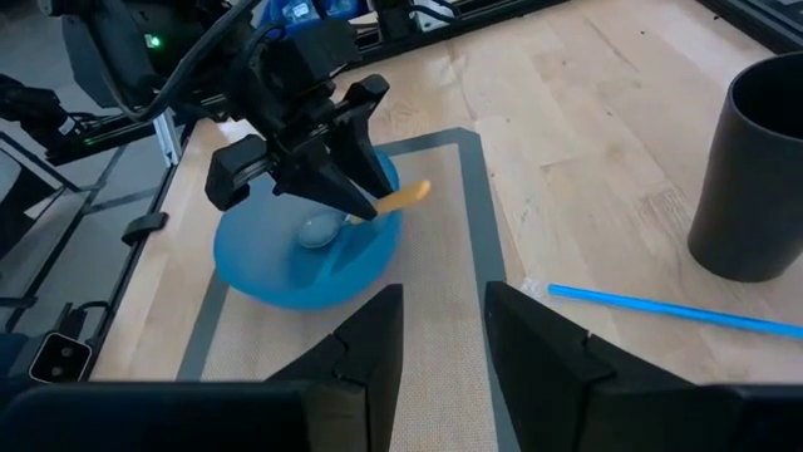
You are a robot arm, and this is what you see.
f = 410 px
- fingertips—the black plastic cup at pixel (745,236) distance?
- 24.0 cm.
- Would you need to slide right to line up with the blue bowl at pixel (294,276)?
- No.
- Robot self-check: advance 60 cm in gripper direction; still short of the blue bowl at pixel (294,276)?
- No.
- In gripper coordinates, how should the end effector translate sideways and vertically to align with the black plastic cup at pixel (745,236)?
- Right by 19.7 cm, then down by 3.5 cm.
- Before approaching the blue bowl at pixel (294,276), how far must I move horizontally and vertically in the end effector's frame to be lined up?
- Left by 11.4 cm, then down by 12.1 cm.
